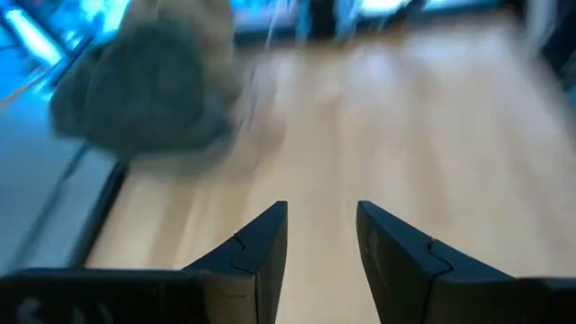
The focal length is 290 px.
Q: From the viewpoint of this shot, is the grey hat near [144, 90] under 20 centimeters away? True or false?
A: False
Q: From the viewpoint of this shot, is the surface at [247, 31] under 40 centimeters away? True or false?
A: False
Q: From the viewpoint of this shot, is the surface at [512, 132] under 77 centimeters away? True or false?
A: True
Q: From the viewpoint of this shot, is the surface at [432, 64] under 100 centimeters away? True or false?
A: True
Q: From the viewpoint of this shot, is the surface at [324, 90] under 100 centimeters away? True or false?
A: True
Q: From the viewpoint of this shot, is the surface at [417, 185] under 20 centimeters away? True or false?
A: False
